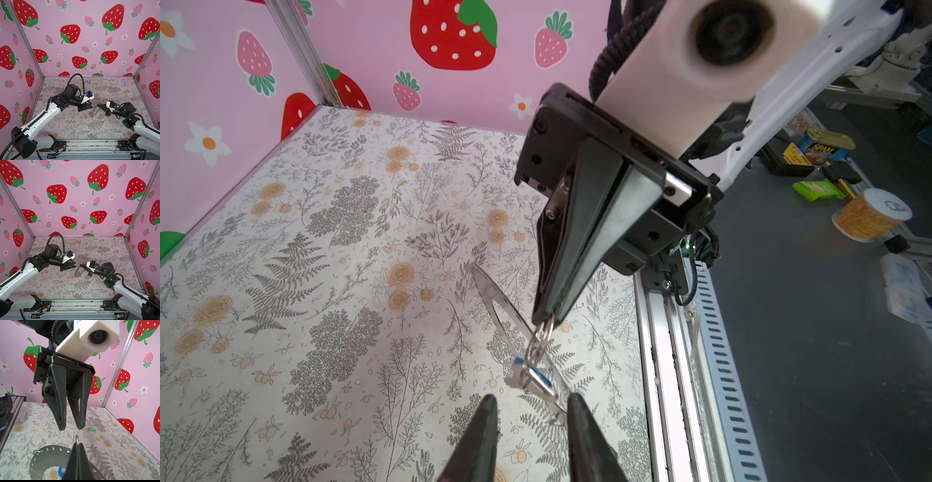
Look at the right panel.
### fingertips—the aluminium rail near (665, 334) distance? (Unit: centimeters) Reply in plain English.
Close to 36.9cm.

